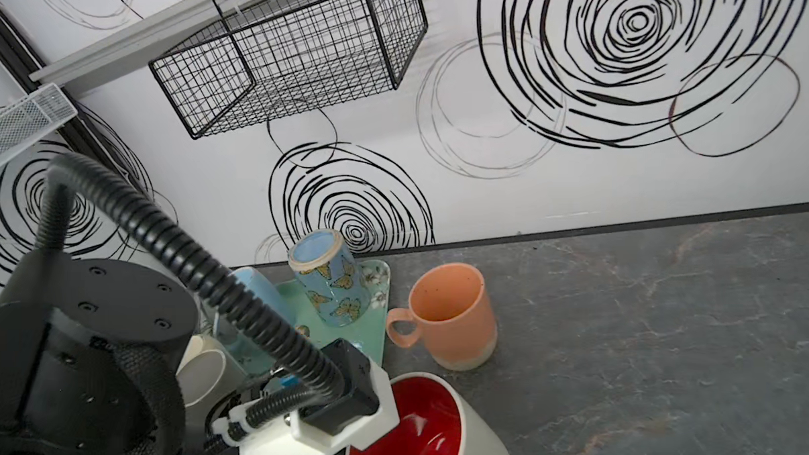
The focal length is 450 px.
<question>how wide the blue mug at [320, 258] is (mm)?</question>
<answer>Maybe 82 millimetres.</answer>
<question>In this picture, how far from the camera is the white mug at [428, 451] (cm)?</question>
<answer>33.0 centimetres or so.</answer>
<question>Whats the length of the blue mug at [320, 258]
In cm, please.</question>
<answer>My estimate is 13.4 centimetres.</answer>
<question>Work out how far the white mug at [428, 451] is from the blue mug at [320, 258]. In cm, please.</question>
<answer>Straight line: 33.1 centimetres.</answer>
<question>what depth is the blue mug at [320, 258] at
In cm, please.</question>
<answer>Looks like 60.8 centimetres.</answer>
